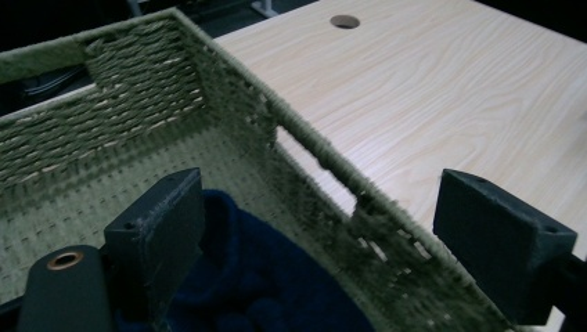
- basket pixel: (139, 83)
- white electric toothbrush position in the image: not in view
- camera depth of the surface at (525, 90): 39.6 centimetres
